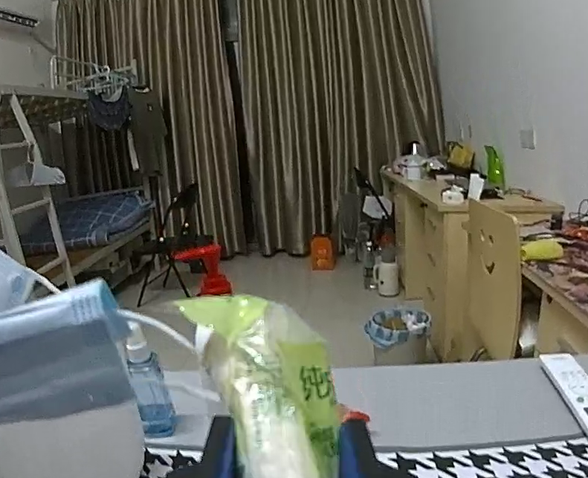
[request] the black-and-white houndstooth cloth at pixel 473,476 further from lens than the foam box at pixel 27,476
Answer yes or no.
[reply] yes
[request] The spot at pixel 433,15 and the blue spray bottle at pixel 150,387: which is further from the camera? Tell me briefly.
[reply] The farther one is the spot at pixel 433,15.
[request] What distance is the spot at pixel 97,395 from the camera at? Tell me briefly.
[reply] 15.2cm from the camera.
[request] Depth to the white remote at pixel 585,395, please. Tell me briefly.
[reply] That's 40.2cm.
